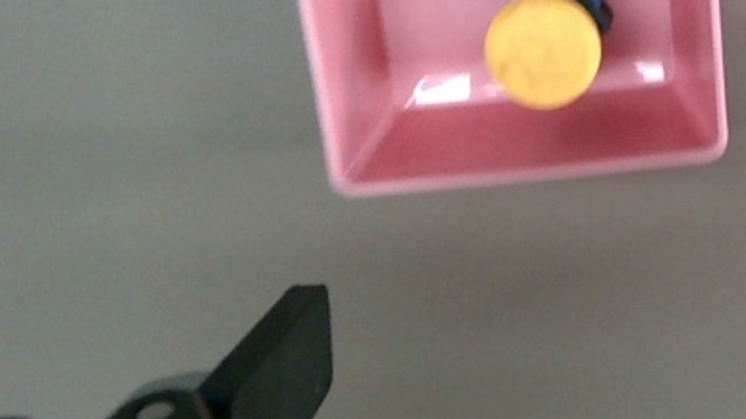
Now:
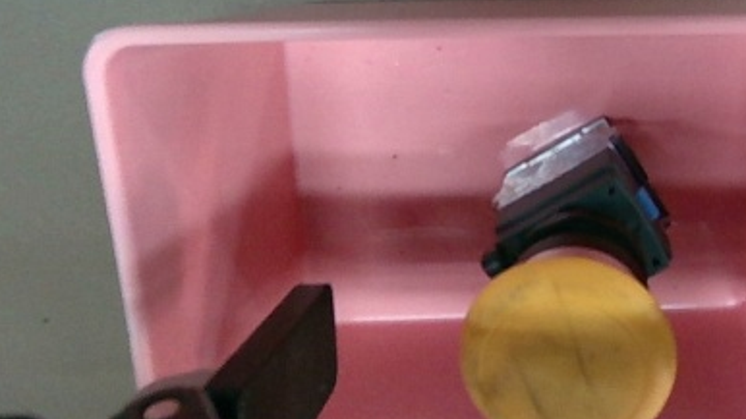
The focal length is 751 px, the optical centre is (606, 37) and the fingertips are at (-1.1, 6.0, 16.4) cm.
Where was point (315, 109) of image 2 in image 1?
out of view
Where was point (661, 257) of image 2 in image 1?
[605, 24]
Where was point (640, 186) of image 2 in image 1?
out of view
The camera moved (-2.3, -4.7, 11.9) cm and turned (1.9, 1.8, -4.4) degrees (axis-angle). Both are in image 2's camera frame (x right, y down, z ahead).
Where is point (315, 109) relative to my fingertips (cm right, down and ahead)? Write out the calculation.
In image 1: out of view, so can't triangulate
Depth by eye ≈ 19.8 cm
Right of the camera = (x − centre x) × depth ÷ focal length = (315 − 606) × 19.8 ÷ 751 = -7.7 cm
Down from the camera = (y − centre y) × depth ÷ focal length = (109 − 37) × 19.8 ÷ 751 = 1.9 cm
Offset = (right, down, depth) − fingertips = (-7.7, 1.9, 19.8) − (-1.1, 6.0, 16.4) = (-6.6, -4.1, 3.4) cm
Would the fingertips close on that exact spot? no
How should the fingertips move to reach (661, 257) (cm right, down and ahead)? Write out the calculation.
In image 1: (605, 24)
Lens distortion: small
With the camera's turn undone = (605, 24) rotated by (-1.9, -1.8, 4.4) degrees = (581, 48)
Shift in y = 48 − 257 = -209 px
Pixels from centre = 48 − 37 = 11 px
Depth = (focal length × move down − pixels from centre × move ahead) ÷ shift = (751 × (-4.7) − 11 × 11.9) ÷ (-209) = (-3529.7 − 130.9) ÷ (-209) = -3660.6 ÷ (-209) = 17.5 cm
Right of the camera = (x − centre x) × depth ÷ focal length = (661 − 606) × 17.5 ÷ 751 = 1.3 cm
Down from the camera = (y − centre y) × depth ÷ focal length = (257 − 37) × 17.5 ÷ 751 = 5.1 cm
Offset = (right, down, depth) − fingertips = (1.3, 5.1, 17.5) − (-1.1, 6.0, 16.4) = (2.4, -0.9, 1.1) cm
Would the fingertips close on that exact spot? maybe
